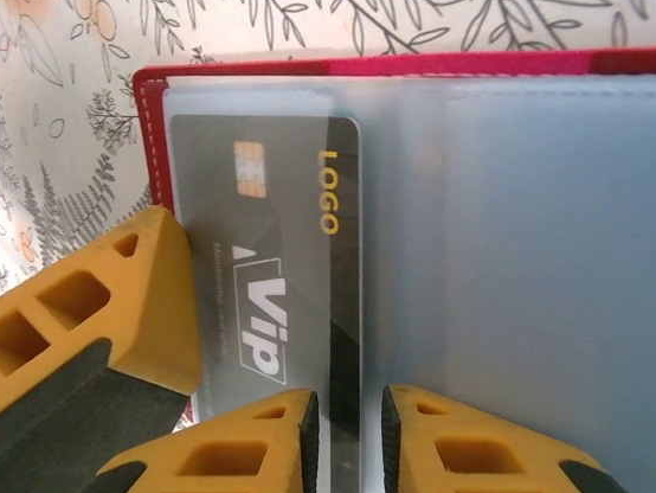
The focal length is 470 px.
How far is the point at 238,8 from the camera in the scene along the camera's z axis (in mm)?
95

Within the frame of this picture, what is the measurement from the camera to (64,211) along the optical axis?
17.2cm

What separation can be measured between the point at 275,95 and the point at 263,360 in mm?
61

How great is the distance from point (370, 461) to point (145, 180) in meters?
0.095

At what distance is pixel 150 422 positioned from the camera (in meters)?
0.100

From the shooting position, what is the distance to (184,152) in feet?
0.352

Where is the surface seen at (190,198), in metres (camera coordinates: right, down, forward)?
(-0.032, -0.011, 0.110)

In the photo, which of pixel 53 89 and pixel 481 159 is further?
pixel 53 89

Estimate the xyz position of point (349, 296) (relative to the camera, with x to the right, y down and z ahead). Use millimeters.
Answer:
(4, 10, 90)

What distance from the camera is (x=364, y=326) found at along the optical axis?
9.1cm

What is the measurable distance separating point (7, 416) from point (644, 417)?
0.094m

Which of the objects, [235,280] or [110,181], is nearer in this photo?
[235,280]

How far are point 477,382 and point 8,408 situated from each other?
75 mm

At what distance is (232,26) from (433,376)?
81 millimetres

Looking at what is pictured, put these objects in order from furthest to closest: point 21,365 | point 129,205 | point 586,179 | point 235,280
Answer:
point 129,205
point 235,280
point 21,365
point 586,179

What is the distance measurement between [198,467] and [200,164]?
62 millimetres

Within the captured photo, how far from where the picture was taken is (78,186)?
160 millimetres

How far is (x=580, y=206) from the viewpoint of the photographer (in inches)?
2.39

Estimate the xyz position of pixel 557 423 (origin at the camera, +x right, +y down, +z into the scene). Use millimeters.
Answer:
(36, 28, 72)

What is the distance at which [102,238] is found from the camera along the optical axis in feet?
0.320

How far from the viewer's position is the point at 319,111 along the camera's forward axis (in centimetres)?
8.3

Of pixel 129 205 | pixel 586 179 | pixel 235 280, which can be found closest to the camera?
pixel 586 179

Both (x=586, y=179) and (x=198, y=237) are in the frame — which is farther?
(x=198, y=237)
